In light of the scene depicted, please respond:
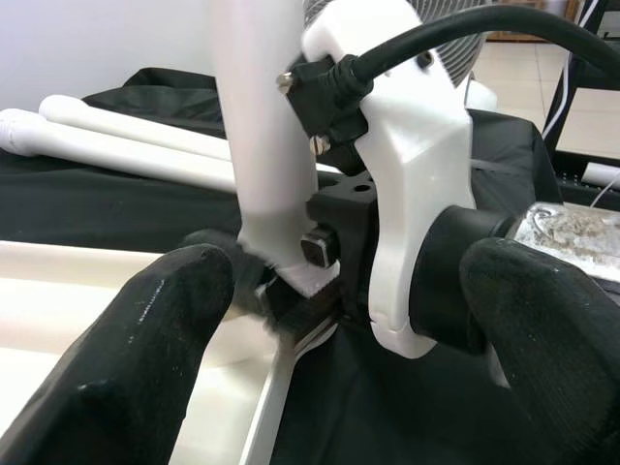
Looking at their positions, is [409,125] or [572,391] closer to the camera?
[572,391]

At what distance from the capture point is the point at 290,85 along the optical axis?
4.27 inches

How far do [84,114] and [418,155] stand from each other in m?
0.37

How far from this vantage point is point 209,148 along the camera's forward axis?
341 millimetres

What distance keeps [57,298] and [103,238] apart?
0.229 ft

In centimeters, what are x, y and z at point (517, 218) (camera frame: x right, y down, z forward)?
(6.2, -0.4, 11.9)

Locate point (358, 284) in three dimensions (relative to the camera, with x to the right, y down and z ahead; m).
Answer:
(0.016, 0.019, 0.138)

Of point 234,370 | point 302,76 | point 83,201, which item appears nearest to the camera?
point 302,76

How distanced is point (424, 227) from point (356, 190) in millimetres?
29

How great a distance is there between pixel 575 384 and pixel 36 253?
25.0cm

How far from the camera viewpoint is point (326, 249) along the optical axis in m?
0.14

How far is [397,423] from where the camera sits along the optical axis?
17.0 centimetres

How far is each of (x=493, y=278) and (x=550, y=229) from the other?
0.128 feet

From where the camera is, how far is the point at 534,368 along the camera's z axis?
7.2 centimetres

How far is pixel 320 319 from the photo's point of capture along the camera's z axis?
0.555ft

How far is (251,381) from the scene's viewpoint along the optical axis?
181 millimetres

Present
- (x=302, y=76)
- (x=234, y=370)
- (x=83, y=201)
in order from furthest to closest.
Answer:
(x=83, y=201) → (x=234, y=370) → (x=302, y=76)

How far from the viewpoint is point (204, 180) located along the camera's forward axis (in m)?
0.32

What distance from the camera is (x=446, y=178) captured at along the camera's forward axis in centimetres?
12.5

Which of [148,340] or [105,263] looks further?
[105,263]

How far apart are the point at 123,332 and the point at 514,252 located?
0.08 m

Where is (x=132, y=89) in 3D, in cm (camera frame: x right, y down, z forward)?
(-24.1, -18.8, 52.3)
